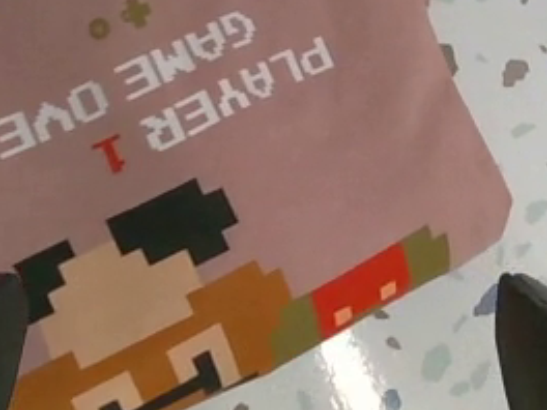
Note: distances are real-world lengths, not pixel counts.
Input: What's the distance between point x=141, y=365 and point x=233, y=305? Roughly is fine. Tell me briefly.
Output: Straight line: 0.04 meters.
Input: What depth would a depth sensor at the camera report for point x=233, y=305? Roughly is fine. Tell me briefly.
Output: Estimated at 0.28 meters.
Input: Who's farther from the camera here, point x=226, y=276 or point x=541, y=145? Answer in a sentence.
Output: Point x=541, y=145 is the farther one.
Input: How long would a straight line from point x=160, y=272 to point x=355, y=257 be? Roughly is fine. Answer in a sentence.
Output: They're about 0.07 meters apart.
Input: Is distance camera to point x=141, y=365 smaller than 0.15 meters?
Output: nope
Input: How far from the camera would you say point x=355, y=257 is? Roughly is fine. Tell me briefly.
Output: Somewhere near 0.30 meters.
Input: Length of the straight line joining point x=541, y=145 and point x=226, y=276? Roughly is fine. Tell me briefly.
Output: Roughly 0.21 meters.
